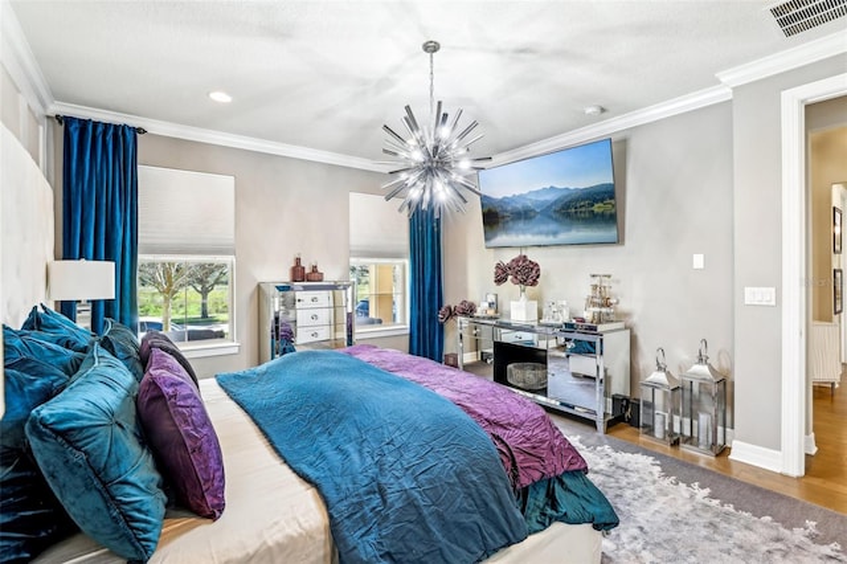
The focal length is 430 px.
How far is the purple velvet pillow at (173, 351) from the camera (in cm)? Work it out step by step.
Opposite edges: (147, 332), (197, 386)
Physical size ~ 35.6 cm
Size in pixels = sqrt((197 - 147)**2 + (386 - 332)**2) = 74 px
Depth = focal length * physical size / size in pixels = 430 * 35.6 / 74 = 206.9 cm
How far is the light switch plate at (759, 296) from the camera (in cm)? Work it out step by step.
Opposite edges: (743, 296), (776, 296)
Physical size ~ 22.1 cm
Size in pixels = 776 - 743 = 33 px
Depth = focal length * physical size / size in pixels = 430 * 22.1 / 33 = 288.0 cm
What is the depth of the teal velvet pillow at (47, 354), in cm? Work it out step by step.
Opposite edges: (3, 343), (79, 365)
Physical size ~ 27.4 cm
Size in pixels = sqrt((79 - 3)**2 + (365 - 343)**2) = 79 px
Depth = focal length * physical size / size in pixels = 430 * 27.4 / 79 = 149.1 cm
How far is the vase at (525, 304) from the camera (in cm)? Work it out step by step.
Opposite edges: (523, 286), (523, 323)
Physical size ~ 36.9 cm
Size in pixels = 323 - 286 = 37 px
Depth = focal length * physical size / size in pixels = 430 * 36.9 / 37 = 428.8 cm
